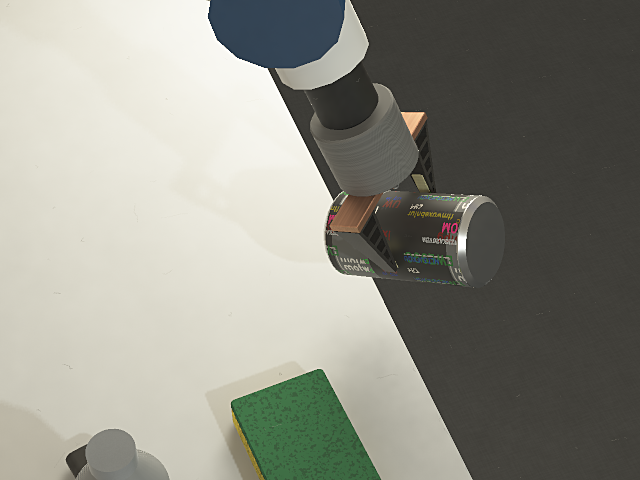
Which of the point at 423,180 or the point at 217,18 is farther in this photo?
the point at 423,180

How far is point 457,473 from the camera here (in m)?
0.941

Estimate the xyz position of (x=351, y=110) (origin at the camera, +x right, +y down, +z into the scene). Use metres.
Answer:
(0.021, -0.086, 0.864)

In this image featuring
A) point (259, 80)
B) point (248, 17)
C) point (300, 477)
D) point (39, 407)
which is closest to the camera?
point (248, 17)

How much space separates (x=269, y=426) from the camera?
94.0 cm

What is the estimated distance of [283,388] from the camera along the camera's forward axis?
96.1 cm

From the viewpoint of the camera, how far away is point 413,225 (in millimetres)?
929

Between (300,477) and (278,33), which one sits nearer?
(278,33)

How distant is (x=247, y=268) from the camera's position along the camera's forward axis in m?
1.070

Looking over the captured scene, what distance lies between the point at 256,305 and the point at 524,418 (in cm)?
109.5

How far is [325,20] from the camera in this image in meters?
0.788

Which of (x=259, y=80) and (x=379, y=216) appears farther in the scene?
(x=259, y=80)

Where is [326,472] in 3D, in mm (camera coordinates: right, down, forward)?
(5, 163, 914)

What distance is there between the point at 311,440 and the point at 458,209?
195mm

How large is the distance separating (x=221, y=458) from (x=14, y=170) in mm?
354

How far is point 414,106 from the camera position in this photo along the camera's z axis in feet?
8.252

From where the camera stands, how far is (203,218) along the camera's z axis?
1107 mm

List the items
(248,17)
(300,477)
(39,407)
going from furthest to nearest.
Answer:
(39,407) → (300,477) → (248,17)

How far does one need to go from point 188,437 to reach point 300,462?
96mm

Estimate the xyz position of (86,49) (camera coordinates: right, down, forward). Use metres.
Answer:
(-0.224, -0.183, 1.251)

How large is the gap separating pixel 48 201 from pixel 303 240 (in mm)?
225

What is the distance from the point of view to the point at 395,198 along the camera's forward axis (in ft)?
3.131

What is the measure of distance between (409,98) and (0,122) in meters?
1.430
